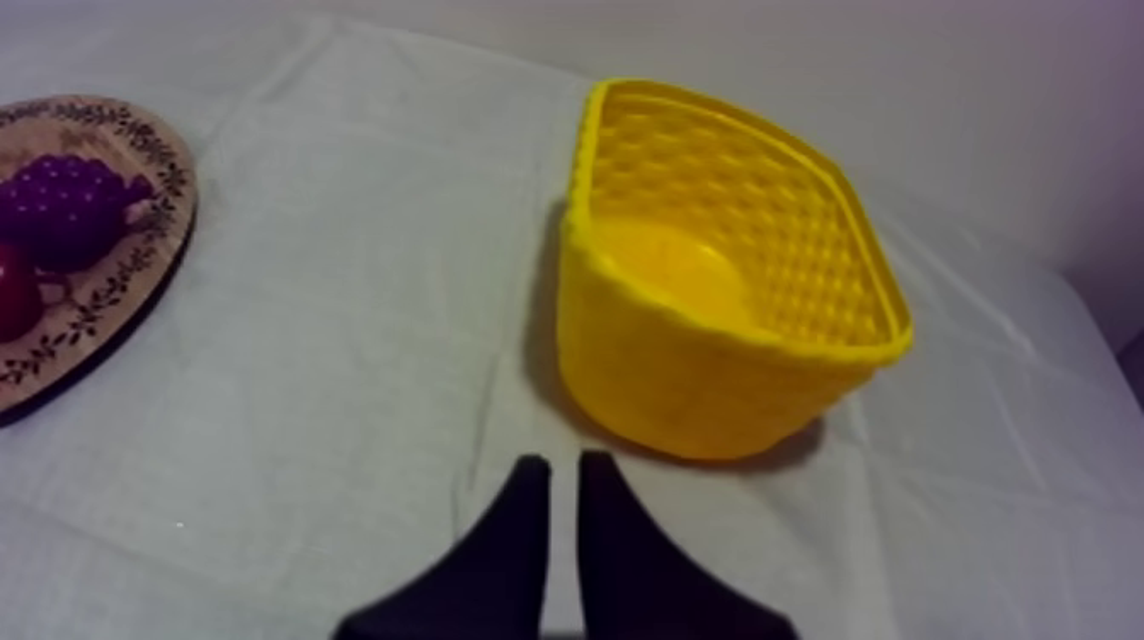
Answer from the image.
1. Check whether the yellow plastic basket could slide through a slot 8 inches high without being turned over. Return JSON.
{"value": true}
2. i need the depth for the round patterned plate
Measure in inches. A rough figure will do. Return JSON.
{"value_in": 11}
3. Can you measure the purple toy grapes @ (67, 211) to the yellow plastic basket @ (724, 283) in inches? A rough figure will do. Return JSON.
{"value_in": 16}
